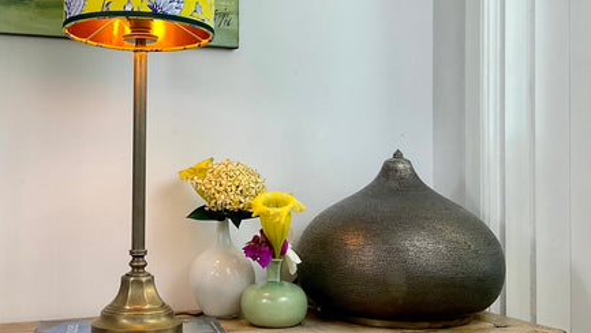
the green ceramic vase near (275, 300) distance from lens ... 1.72 m
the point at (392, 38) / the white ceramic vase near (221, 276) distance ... 0.62 m
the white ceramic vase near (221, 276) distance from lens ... 1.81 m
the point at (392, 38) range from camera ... 2.11 m
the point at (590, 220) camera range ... 1.89 m
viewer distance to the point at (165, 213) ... 1.93 m
